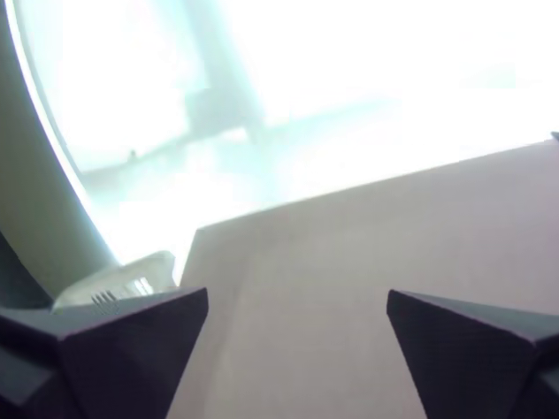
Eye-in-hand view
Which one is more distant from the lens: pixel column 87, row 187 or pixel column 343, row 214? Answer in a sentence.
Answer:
Pixel column 87, row 187 is deeper.
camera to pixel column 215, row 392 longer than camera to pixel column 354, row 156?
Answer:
No.
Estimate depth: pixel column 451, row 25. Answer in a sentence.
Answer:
It's about 525 millimeters away.
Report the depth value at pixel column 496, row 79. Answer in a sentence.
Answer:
The camera is 580 millimeters from pixel column 496, row 79.
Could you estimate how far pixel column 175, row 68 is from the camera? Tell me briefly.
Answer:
590 millimeters, roughly.
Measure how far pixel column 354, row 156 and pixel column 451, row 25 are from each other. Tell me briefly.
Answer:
Looks like 410 millimeters.
